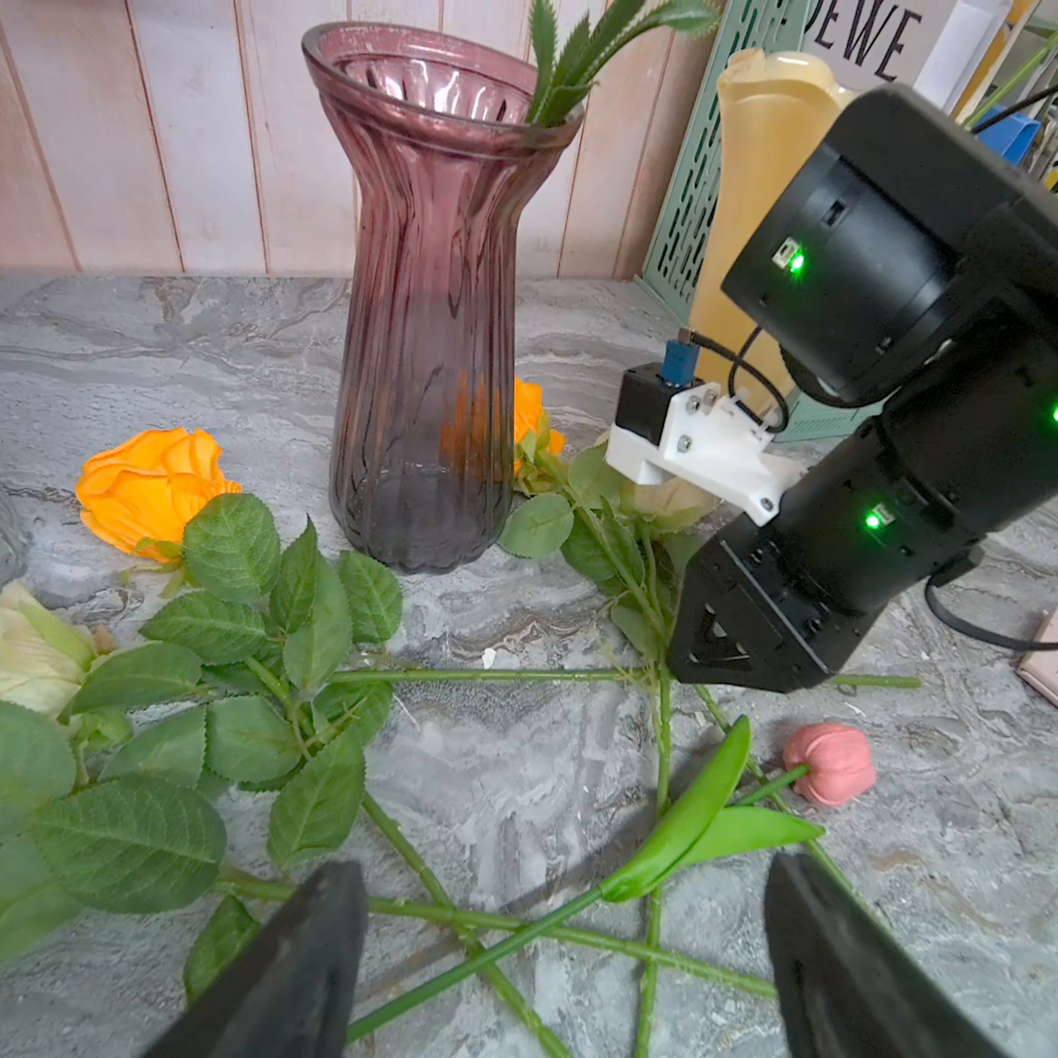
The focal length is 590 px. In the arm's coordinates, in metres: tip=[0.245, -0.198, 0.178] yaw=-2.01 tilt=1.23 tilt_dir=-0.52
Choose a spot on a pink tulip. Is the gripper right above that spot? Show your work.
Pink tulip: pixel (828, 764)
Where the gripper would land: (463, 1021)
Offset right in the picture ≈ 0.162 m
Offset up in the picture ≈ 0.094 m
Picture right, in the arm's axes = (cos(yaw), sin(yaw)) = (cos(-2.01), sin(-2.01)) = (-0.425, -0.905)
Picture up, in the arm's axes = (-sin(yaw), cos(yaw)) = (0.905, -0.425)
Move = offset right · picture right + offset up · picture up = 0.162 · (-0.425, -0.905) + 0.094 · (0.905, -0.425) = (0.016, -0.187) m
New position = tip + move = (0.245, -0.198) + (0.016, -0.187) = (0.261, -0.385) m
Length of the move = √(0.016² + (-0.187)²) = 0.188 m
Lined up (within 0.02 m)? 0.188 ≥ 0.02, so no
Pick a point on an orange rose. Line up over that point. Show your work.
Orange rose: pixel (149, 487)
Where the gripper would land: (463, 1021)
Offset right in the picture ≈ -0.168 m
Offset up in the picture ≈ 0.173 m
Picture right, in the arm's axes = (cos(yaw), sin(yaw)) = (cos(-2.01), sin(-2.01)) = (-0.425, -0.905)
Picture up, in the arm's axes = (-sin(yaw), cos(yaw)) = (0.905, -0.425)
Move = offset right · picture right + offset up · picture up = -0.168 · (-0.425, -0.905) + 0.173 · (0.905, -0.425) = (0.228, 0.079) m
New position = tip + move = (0.245, -0.198) + (0.228, 0.079) = (0.473, -0.119) m
Length of the move = √(0.228² + 0.079²) = 0.241 m
Already lined up (within 0.02 m)? 0.241 ≥ 0.02, so no
